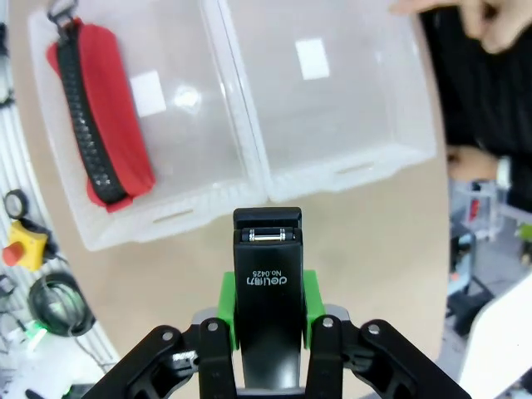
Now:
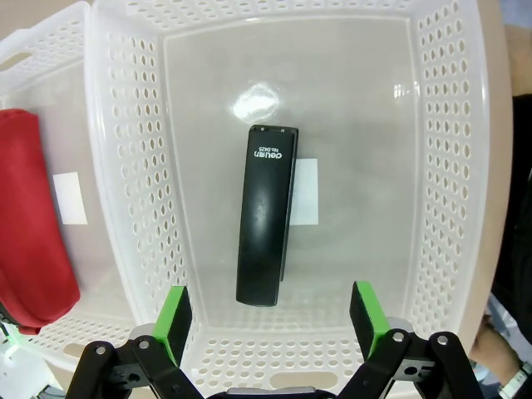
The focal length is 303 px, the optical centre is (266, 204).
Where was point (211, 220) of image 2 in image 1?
[266, 83]
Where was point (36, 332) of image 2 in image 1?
[130, 202]
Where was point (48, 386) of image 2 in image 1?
[80, 382]
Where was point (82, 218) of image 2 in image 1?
[161, 105]
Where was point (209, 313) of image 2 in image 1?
[272, 156]
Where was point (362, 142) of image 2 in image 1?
[342, 28]
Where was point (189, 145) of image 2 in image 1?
[246, 39]
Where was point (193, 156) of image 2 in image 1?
[249, 45]
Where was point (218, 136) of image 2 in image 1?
[264, 32]
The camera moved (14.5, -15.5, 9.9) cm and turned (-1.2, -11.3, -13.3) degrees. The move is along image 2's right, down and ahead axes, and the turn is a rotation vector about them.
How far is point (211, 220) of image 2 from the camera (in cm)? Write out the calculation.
In image 1: (266, 83)
Lens distortion: too large to triangulate
Estimated depth ≈ 23.6 cm
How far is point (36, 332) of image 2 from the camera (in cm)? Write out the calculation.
In image 1: (130, 202)
Lens distortion: too large to triangulate
Estimated depth ≈ 20.9 cm
